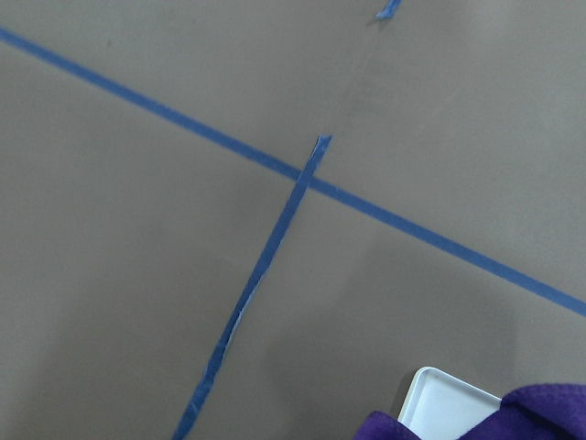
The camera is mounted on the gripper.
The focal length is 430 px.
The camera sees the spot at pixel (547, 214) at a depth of 337 mm.
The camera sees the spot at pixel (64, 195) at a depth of 328 mm.
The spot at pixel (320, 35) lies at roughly 365 mm from the camera.
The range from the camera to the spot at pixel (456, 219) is 334 mm.
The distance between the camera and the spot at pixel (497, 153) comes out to 347 mm.
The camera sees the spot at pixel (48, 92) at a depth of 346 mm.
